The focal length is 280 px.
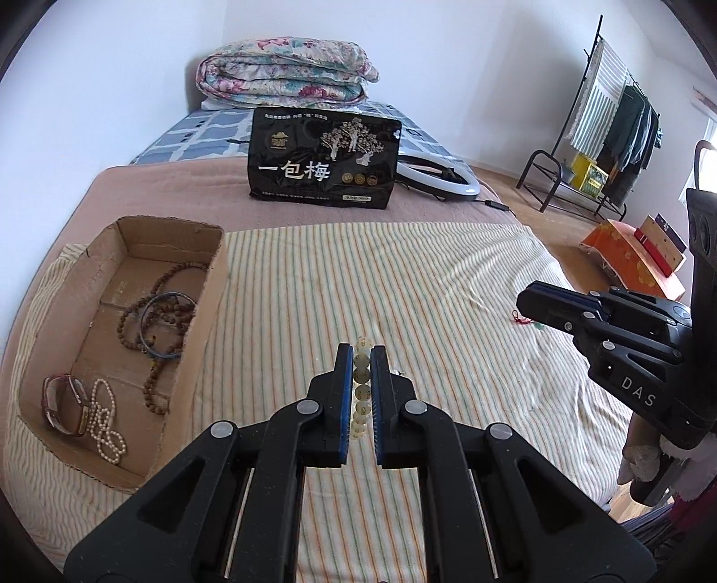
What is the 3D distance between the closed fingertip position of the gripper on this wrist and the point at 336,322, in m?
0.153

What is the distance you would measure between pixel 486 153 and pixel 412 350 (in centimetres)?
203.8

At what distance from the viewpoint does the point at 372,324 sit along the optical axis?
290 millimetres

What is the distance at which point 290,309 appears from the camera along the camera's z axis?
0.281 m

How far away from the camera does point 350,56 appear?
806 mm

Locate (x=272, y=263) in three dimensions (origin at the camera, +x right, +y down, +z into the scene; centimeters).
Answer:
(-10.4, -2.3, 32.0)

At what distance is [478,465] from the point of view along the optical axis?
6.2 cm

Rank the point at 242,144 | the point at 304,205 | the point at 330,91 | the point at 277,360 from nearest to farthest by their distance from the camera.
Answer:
1. the point at 277,360
2. the point at 304,205
3. the point at 242,144
4. the point at 330,91

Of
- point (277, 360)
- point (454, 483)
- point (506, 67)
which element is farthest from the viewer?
point (506, 67)

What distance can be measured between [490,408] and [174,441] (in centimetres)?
28.6

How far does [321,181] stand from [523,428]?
0.433 meters

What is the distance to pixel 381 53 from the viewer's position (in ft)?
3.813

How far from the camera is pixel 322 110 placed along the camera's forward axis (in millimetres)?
353

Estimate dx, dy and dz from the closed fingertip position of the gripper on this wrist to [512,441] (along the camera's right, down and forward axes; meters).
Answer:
(0.043, 0.009, -0.071)

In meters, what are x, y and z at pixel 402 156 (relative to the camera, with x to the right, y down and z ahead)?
(0.111, -0.327, 0.659)

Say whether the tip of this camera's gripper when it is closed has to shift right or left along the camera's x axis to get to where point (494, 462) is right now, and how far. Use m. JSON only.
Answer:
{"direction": "right", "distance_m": 0.036}

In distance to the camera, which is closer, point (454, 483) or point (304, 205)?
point (454, 483)

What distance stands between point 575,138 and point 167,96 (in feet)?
7.456

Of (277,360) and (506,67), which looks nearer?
(277,360)

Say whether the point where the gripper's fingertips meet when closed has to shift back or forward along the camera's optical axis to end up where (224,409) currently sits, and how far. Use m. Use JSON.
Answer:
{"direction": "forward", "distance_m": 0.066}

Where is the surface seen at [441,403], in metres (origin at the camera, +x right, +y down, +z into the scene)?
(0.079, 0.116, 0.240)

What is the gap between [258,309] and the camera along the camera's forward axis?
0.273 metres

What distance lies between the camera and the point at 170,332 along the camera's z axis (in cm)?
22.1

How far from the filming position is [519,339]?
31.4 cm

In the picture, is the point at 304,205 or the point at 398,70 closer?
the point at 304,205

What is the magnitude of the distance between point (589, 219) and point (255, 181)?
9.272ft

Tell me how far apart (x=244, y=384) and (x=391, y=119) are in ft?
1.337
